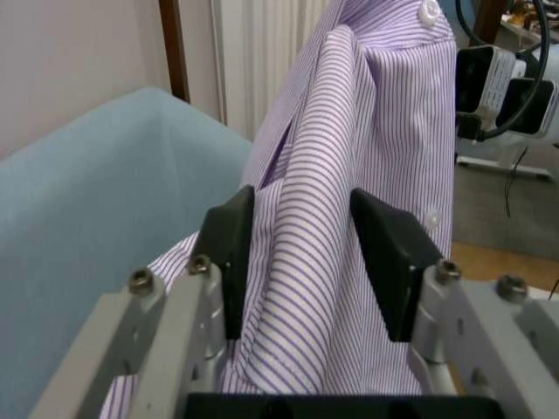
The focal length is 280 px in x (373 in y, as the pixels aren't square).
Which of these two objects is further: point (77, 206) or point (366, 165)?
point (77, 206)

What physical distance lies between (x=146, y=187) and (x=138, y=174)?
32 mm

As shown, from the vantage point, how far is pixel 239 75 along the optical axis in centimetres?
110.4

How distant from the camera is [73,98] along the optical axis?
0.55 m

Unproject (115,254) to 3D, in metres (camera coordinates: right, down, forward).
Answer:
(-0.322, 0.066, 0.562)

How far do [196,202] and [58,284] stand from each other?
303 mm

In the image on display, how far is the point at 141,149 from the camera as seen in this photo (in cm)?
61.4

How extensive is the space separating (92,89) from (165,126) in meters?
0.15

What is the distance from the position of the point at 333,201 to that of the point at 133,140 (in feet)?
1.91

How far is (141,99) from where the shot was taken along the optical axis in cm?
65.4

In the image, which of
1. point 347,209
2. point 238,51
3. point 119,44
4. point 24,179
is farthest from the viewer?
point 238,51

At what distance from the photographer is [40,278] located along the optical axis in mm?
430

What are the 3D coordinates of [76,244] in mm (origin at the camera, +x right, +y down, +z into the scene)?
(-344, 44, 482)

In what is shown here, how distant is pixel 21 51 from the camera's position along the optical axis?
0.46m

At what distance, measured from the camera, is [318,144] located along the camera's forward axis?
0.452ft

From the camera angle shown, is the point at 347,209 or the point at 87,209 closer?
the point at 347,209

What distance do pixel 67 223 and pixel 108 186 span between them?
9.1 centimetres

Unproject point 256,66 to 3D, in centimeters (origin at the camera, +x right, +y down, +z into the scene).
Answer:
(-7.8, -41.0, 107.7)

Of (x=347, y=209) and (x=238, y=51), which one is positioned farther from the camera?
(x=238, y=51)

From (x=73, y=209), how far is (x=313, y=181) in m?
0.50

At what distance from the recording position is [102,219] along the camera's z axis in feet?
1.73

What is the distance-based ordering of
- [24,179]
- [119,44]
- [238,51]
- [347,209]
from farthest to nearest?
1. [238,51]
2. [119,44]
3. [24,179]
4. [347,209]

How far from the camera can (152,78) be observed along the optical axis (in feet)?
2.43
